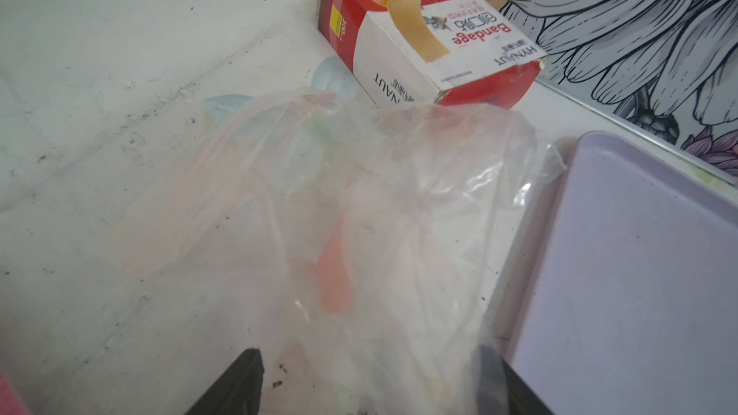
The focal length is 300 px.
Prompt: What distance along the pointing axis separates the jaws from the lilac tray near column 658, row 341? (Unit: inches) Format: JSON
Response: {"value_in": 1.8}

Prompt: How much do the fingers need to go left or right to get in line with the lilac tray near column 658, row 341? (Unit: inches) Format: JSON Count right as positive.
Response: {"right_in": 6.0}

